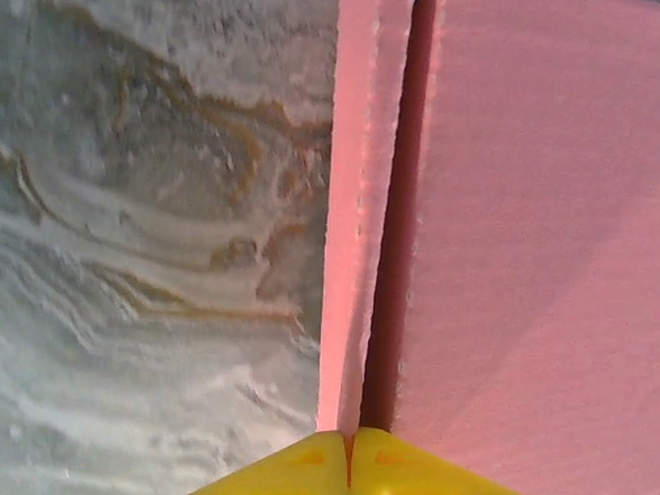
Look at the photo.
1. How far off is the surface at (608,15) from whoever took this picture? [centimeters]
Its depth is about 9.3 centimeters.
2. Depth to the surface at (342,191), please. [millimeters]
Estimated at 95 millimeters.
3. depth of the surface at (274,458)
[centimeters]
7.7 centimeters, roughly.
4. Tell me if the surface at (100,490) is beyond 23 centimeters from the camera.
No
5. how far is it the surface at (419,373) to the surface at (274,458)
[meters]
I'd say 0.033 meters.
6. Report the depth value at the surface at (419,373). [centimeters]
9.7 centimeters from the camera.
